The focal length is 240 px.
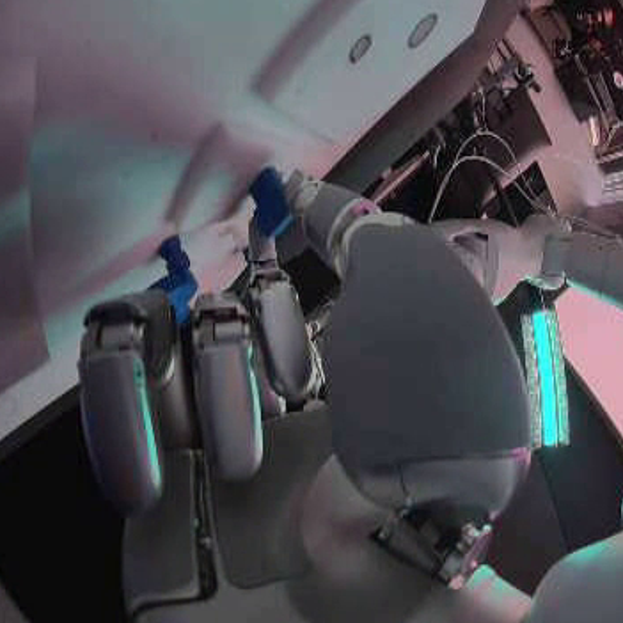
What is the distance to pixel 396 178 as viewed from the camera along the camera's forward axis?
4.352 ft

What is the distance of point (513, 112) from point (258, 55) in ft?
5.21

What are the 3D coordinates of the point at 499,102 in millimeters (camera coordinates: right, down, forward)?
(1053, -902, 853)

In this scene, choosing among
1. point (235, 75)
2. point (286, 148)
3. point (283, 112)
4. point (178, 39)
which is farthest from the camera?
point (286, 148)

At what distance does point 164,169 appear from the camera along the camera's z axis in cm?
7.2

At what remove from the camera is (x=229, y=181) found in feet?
0.36

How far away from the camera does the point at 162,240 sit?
0.11 m

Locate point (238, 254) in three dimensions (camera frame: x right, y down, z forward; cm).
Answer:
(-7.8, -4.7, 24.5)

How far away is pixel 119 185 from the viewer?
0.197 ft

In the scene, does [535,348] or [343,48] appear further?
[535,348]

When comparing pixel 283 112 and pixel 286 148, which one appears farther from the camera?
pixel 286 148

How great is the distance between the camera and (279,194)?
0.368 feet

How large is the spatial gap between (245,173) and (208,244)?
66 mm

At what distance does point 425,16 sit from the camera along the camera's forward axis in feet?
0.23

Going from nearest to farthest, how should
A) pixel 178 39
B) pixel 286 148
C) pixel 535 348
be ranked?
pixel 178 39 < pixel 286 148 < pixel 535 348

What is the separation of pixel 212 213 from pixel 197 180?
0.105 ft

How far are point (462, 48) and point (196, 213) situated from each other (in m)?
0.27

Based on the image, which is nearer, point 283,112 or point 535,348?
point 283,112

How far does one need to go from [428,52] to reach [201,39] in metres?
0.16

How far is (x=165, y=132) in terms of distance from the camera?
0.196 ft

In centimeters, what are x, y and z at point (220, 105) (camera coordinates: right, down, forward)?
(-3.3, -5.6, 6.7)

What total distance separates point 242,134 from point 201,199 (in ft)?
0.10

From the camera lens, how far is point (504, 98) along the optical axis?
2.721 feet
